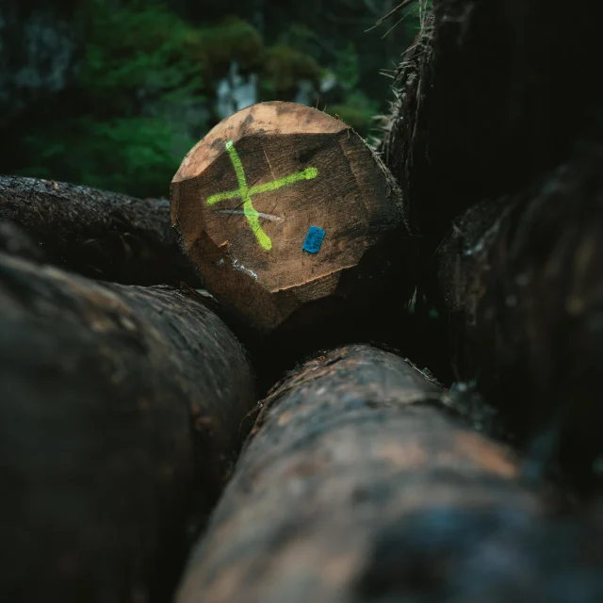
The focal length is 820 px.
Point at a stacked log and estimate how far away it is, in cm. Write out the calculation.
Pixel: (293, 222)
Endpoints: (203, 139), (385, 305)
Apparent size = √((385 − 203)² + (305 − 139)²) = 246 px
Real size ≈ 37.0 cm
Distance = focal length × real size ÷ apparent size = 820 × 37.0 ÷ 246 = 123.3 cm
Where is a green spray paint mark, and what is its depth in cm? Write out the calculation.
Pixel: (254, 191)
Endpoints: (208, 204), (317, 174)
Apparent size = √((317 − 208)² + (204 − 174)²) = 113 px
Real size ≈ 17.0 cm
Distance = focal length × real size ÷ apparent size = 820 × 17.0 ÷ 113 = 123.4 cm
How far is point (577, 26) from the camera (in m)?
0.901
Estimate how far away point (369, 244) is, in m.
1.221
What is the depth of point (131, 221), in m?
1.535
